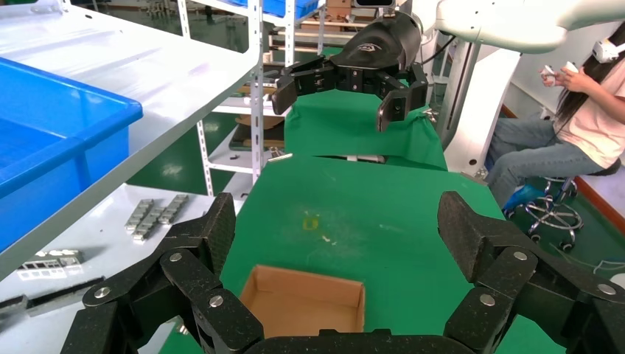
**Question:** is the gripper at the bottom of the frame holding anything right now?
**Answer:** No, its black jaws are open with nothing between them.

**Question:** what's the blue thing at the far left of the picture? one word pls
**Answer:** Bin

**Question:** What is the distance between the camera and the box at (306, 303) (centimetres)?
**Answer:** 51.8

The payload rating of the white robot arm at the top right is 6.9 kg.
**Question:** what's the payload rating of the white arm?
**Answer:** The white arm is rated for a 6.9 kg payload.

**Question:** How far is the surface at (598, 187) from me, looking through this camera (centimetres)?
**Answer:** 212.4

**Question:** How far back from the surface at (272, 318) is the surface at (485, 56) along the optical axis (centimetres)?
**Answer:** 109.3

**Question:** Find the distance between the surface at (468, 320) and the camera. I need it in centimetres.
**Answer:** 7.7

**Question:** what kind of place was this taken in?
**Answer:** It looks like an indoor robotics workspace with shelving and a robot arm.

